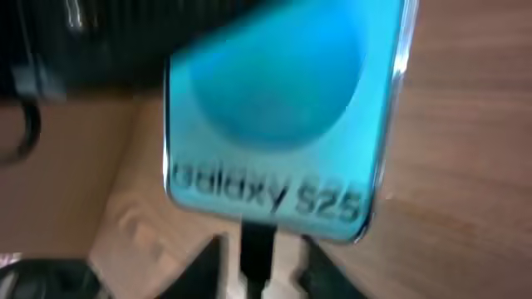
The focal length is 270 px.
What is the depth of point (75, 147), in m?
0.714
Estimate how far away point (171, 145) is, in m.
0.088
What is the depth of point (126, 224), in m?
0.689
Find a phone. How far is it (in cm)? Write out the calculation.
Position in the image: (283, 108)
Opposite edges: (165, 75), (390, 124)
Apparent span = sqrt((390 - 165)^2 + (124 - 75)^2) = 230 px
True span ≈ 6.8 cm
Depth = focal length * true span / apparent span = 270 * 6.8 / 230 = 8.0 cm
